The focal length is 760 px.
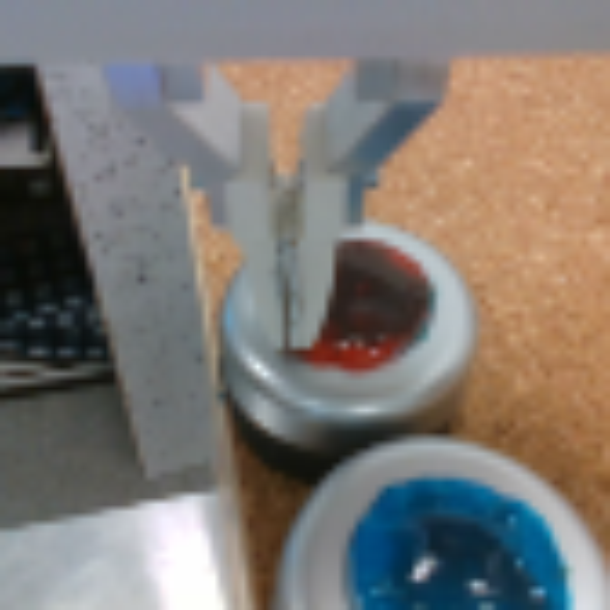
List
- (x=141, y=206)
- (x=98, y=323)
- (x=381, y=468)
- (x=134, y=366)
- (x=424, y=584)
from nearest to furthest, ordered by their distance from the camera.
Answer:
(x=424, y=584), (x=381, y=468), (x=141, y=206), (x=134, y=366), (x=98, y=323)

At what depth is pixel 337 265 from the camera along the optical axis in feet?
0.657

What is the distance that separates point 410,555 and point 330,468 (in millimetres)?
50

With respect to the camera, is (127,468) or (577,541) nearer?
(577,541)

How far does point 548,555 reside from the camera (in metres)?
0.151

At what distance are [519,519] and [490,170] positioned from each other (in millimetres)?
171

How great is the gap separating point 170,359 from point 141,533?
357 mm

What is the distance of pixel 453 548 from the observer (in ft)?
0.491

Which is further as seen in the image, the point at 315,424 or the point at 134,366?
the point at 134,366

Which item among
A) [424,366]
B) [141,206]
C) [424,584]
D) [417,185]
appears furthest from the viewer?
[141,206]

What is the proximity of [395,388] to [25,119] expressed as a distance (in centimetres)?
131.1

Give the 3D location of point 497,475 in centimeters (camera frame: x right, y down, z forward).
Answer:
(4.1, 3.7, 16.9)

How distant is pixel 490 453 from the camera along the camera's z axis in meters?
0.173

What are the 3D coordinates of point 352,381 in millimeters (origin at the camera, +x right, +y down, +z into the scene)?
(10, 18, 184)

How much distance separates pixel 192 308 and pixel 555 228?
77.7cm

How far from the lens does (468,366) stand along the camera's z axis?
194mm

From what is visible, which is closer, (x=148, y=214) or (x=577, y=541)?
(x=577, y=541)

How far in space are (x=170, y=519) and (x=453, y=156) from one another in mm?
553

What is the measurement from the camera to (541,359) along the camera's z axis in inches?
9.30

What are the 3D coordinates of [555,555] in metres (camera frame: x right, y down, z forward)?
(0.048, 0.049, 0.151)

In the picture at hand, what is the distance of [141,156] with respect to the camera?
0.867m

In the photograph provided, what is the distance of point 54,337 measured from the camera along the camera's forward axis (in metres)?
1.339

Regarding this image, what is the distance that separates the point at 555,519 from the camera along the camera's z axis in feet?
0.534
